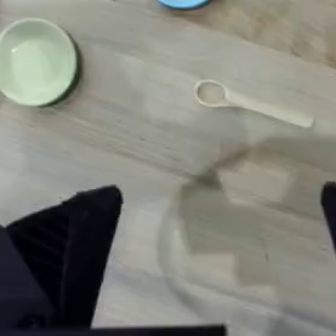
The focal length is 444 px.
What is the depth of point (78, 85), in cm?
41.1
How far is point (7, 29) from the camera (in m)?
0.40
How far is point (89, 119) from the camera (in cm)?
41.1
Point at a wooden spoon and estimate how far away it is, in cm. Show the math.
Location: (251, 104)
Opposite edges: (194, 89), (309, 115)
Apparent size = √((309 − 194)² + (115 − 89)²) = 118 px
Actual size ≈ 10.7 cm
Depth = focal length × actual size / apparent size = 444 × 10.7 / 118 = 40.3 cm
